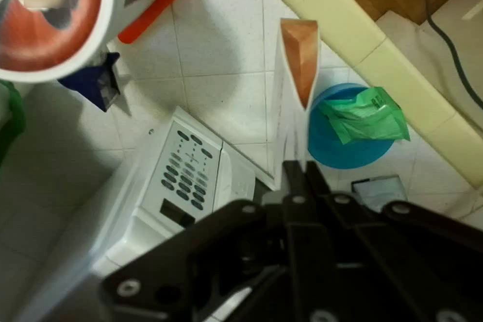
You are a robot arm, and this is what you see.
Stitching this image onto the left end of a panorama, would the green sachet @ (365, 117) sit nearer the stitch line than the far edge?
=> Yes.
Which side edge, left or right, would the blue bowl @ (348, 156) leave the frame through if it took the longest horizontal path out?
=> Left.
If you cut the photo in half but wanted to keep the green sachet @ (365, 117), which half would you keep, right or left?
=> Right.
